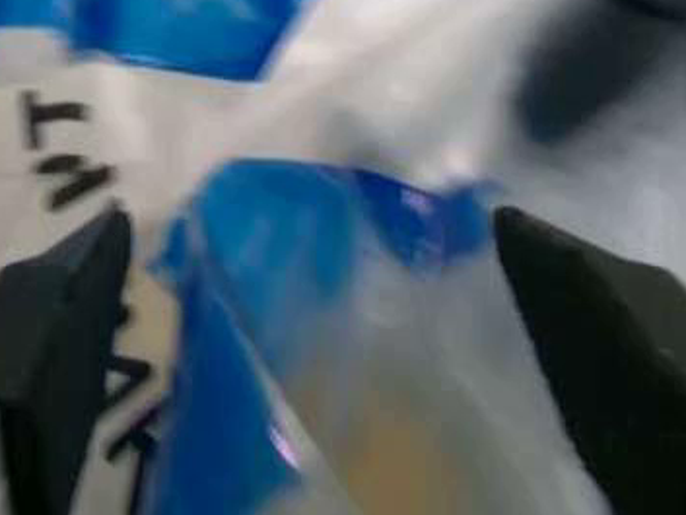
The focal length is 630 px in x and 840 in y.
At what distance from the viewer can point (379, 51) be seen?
0.272 metres

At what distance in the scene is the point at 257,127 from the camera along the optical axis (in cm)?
29.5

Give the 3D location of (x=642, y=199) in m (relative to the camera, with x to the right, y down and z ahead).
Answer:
(0.094, -0.014, 0.217)

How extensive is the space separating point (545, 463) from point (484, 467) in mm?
21

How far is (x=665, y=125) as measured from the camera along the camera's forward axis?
0.710 ft

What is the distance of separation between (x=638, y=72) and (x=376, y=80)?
3.80 inches

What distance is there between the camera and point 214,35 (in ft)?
0.526

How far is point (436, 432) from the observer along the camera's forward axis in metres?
0.241

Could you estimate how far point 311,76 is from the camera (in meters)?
0.286

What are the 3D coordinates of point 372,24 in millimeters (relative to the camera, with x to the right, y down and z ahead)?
(12, -77, 283)

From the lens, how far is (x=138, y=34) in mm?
158

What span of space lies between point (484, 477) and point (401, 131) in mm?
102

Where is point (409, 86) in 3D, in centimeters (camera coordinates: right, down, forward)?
(2.5, -5.1, 25.8)

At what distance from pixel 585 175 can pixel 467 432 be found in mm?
78

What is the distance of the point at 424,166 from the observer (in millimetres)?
250

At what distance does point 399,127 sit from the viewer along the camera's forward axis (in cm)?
25.7
